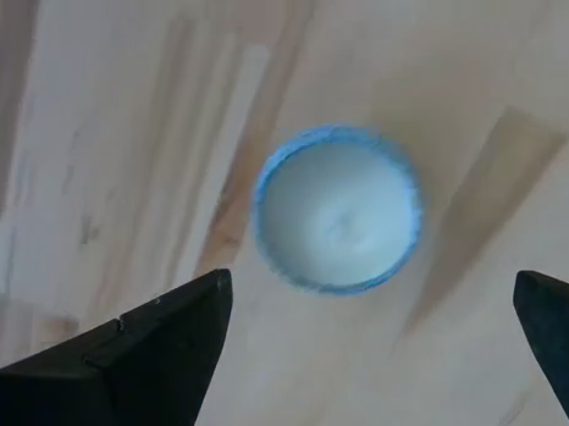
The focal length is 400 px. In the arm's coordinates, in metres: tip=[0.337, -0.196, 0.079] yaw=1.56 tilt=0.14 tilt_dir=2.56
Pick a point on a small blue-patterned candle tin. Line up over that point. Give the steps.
Small blue-patterned candle tin: at (337, 206)
Where the gripper would land: (352, 243)
Gap right in the picture ≈ -0.006 m
Gap up in the picture ≈ 0.015 m
Picture right, in the arm's axes = (cos(yaw), sin(yaw)) = (cos(1.56), sin(1.56)) = (0.011, 1.000)
Picture up, in the arm's axes = (-sin(yaw), cos(yaw)) = (-1.000, 0.011)
Move = gap right · picture right + gap up · picture up = -0.006 · (0.011, 1.000) + 0.015 · (-1.000, 0.011) = (-0.015, -0.006) m
Target = tip + move = (0.337, -0.196) + (-0.015, -0.006) = (0.322, -0.202) m
Distance to move = √((-0.015)² + (-0.006)²) = 0.016 m
Lined up already (within 0.02 m)? 0.016 < 0.02, so yes
